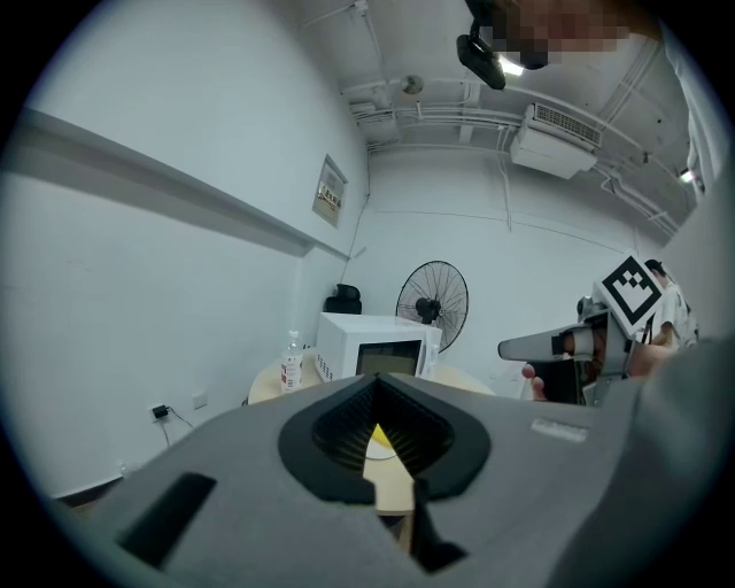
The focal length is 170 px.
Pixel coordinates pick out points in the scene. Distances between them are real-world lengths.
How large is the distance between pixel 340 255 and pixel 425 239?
96.4 cm

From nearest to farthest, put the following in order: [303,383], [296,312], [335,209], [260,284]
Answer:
1. [303,383]
2. [260,284]
3. [296,312]
4. [335,209]

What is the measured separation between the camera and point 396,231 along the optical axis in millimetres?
1957

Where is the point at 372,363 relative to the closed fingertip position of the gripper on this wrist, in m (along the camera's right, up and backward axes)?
(-0.001, -0.177, -0.423)

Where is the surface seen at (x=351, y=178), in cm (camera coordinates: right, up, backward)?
(-20.6, 126.2, -172.8)

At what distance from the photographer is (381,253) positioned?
199.0 centimetres

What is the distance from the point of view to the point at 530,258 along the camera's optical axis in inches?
60.54

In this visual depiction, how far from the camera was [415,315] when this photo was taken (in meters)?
1.45

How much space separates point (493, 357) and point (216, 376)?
2.44 metres

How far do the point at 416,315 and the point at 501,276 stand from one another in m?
1.11

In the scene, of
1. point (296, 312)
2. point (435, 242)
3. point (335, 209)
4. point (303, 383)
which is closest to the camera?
point (303, 383)

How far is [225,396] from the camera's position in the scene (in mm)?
823

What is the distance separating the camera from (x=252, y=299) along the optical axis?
1019mm

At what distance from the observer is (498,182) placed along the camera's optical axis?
64.22 inches

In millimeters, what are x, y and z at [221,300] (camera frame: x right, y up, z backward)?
(-850, -49, -810)

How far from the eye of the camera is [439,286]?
4.560 ft

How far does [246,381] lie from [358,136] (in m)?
2.69

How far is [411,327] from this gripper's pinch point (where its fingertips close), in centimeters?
57.1

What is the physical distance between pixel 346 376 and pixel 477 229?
200.4cm

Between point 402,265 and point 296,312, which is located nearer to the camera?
point 296,312

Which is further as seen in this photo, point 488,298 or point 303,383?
point 488,298

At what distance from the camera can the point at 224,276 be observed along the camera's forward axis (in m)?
0.82

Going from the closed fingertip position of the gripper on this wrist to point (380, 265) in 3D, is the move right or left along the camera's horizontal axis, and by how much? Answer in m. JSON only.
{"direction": "right", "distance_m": 0.110}

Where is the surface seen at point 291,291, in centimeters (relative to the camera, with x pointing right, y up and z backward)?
(-66.1, 0.5, -137.2)

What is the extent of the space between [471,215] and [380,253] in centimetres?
114.6

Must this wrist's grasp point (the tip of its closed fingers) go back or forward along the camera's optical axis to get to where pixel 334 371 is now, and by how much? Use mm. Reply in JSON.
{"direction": "forward", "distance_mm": 404}

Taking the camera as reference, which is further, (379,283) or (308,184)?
(379,283)
